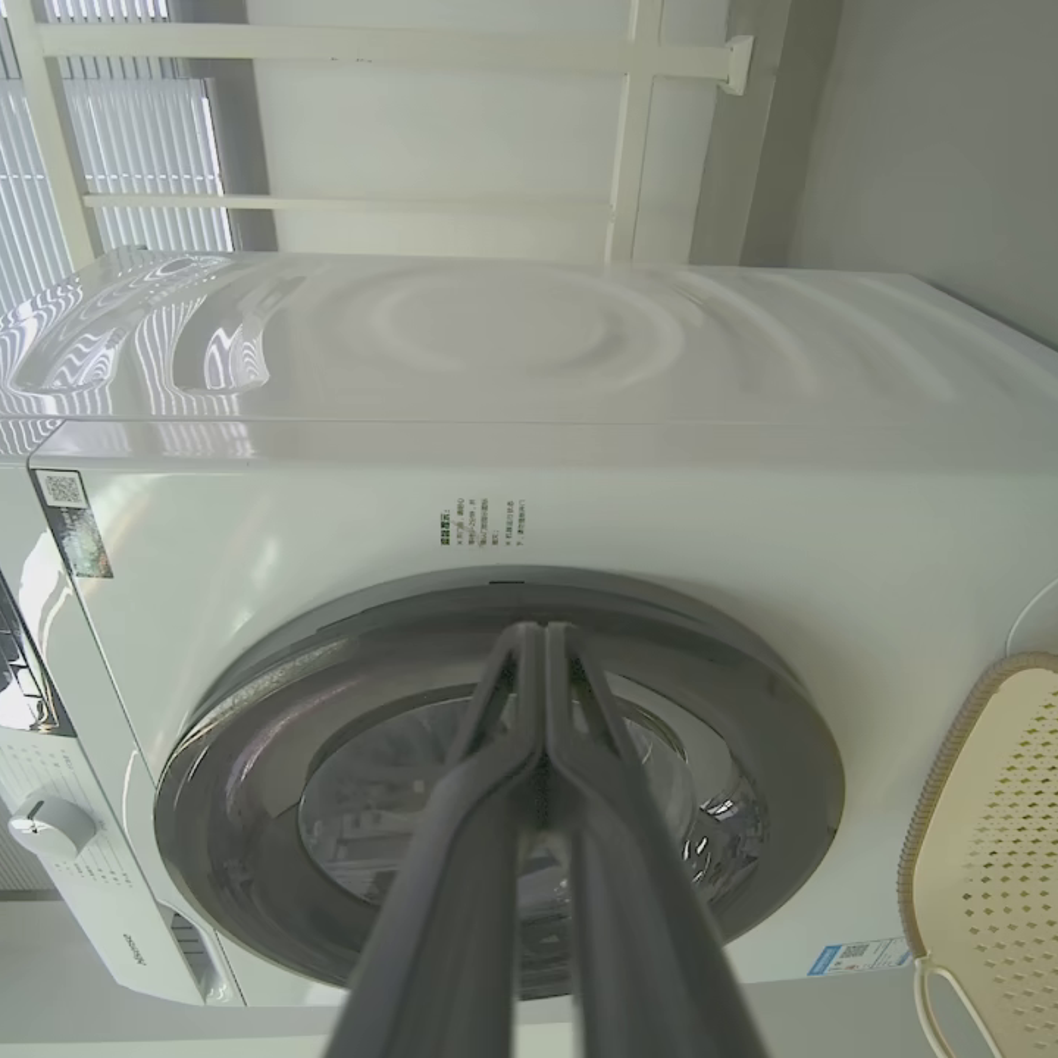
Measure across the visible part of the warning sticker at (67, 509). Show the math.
Real span: about 6.0 cm
Edges: (54, 471), (91, 576)
Span in pixels = sqrt((91 - 54)^2 + (576 - 471)^2) = 111 px
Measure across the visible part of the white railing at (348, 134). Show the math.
Real span: about 84.8 cm
Edges: (36, 134), (647, 134)
Span in pixels = 647 - 36 = 611 px
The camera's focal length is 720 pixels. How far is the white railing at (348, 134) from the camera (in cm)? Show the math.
Depth = focal length * real span / span in pixels = 720 * 84.8 / 611 = 99.9 cm
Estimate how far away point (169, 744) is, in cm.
45.8
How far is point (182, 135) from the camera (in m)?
1.032
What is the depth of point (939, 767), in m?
0.495
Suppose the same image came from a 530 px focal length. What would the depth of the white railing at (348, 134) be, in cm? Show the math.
Depth = focal length * real span / span in pixels = 530 * 84.8 / 611 = 73.6 cm
